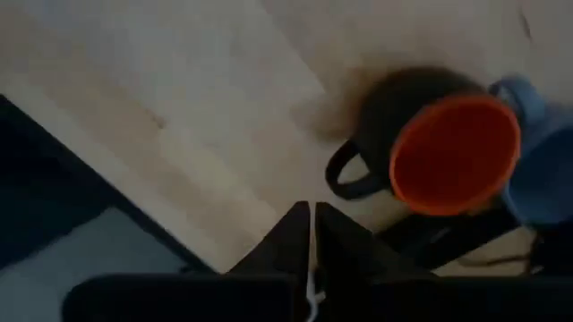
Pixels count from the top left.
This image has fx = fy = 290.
(1) Camera distance of the spot at pixel [196, 190]?
a. 15cm b. 22cm c. 10cm d. 33cm
Solution: d.
(2) Please tell me the depth of the mug located at [421, 161] as seen from the camera.
a. 94cm b. 26cm c. 49cm d. 180cm
Solution: b.
(3) Work out how far the spot at pixel [332, 84] is from the mug located at [421, 161].
a. 22cm b. 5cm c. 3cm d. 11cm
Solution: d.
(4) Tell me the distance between the camera and the spot at pixel [108, 85].
a. 28cm b. 43cm
Solution: a.
